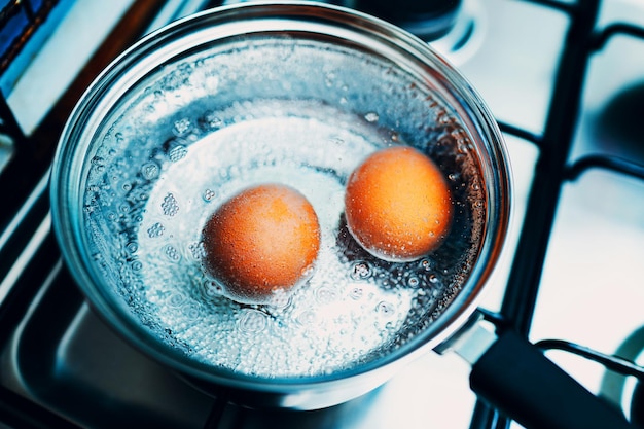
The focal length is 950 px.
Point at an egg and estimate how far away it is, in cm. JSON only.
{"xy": [261, 242], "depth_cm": 38.1}
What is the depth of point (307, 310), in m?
0.383
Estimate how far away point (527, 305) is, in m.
0.410
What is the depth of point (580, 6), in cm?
49.6
